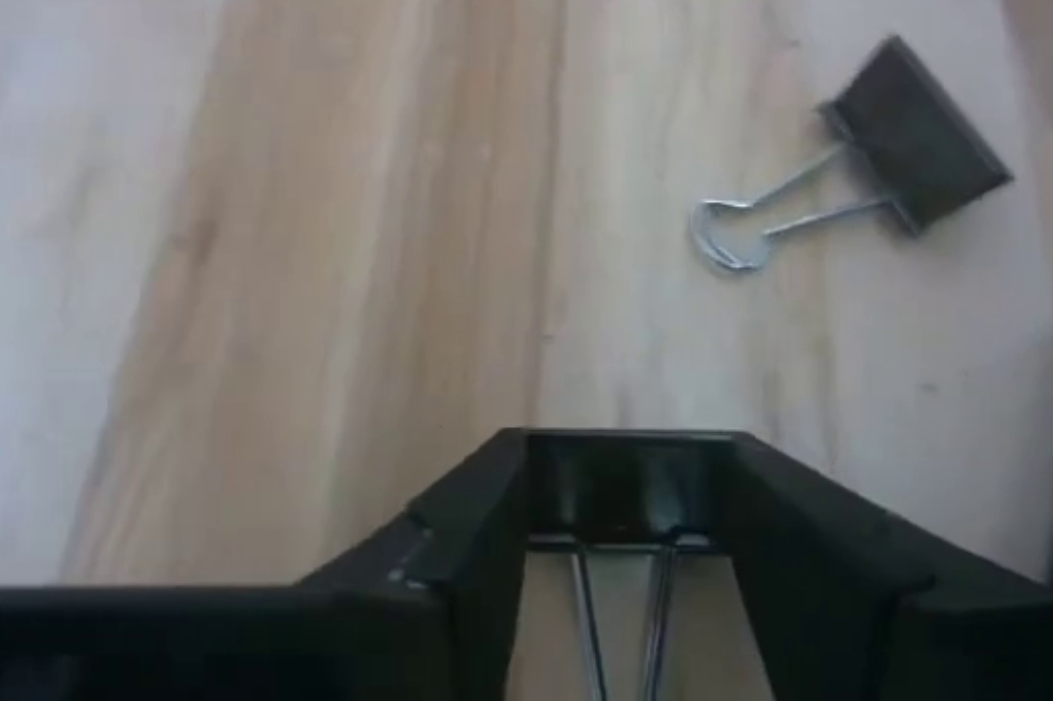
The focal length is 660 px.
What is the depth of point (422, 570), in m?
0.062
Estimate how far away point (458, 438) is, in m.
0.116
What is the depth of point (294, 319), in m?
0.123
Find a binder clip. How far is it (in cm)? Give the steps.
Location: (900, 128)
Edges: (747, 271), (954, 105)
Size in pixels = sqrt((954 - 747)^2 + (271 - 105)^2) = 265 px
Real size: about 4.7 cm
Depth = focal length * real size / size in pixels = 660 * 4.7 / 265 = 11.7 cm
